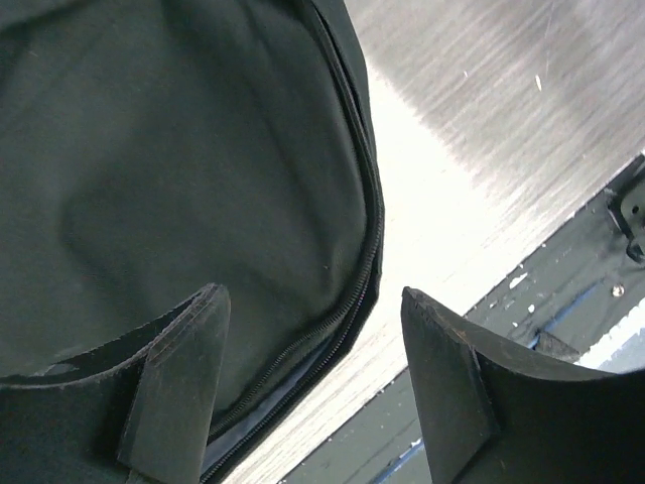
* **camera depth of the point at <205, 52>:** 20.7cm
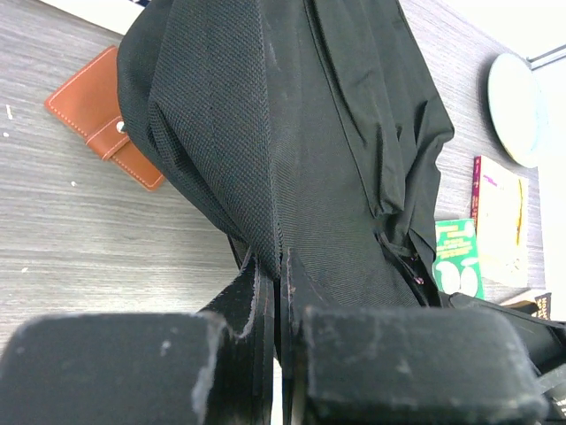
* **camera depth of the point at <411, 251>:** 43.8cm
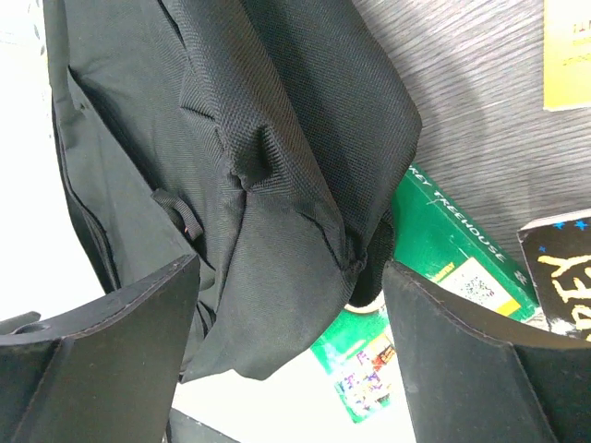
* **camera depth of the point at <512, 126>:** 16.6cm
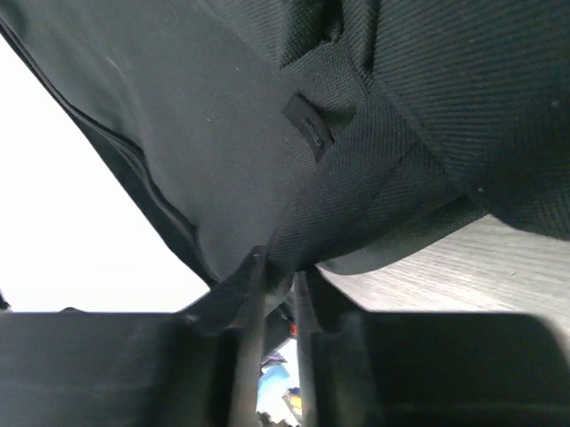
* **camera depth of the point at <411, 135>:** 8.7cm
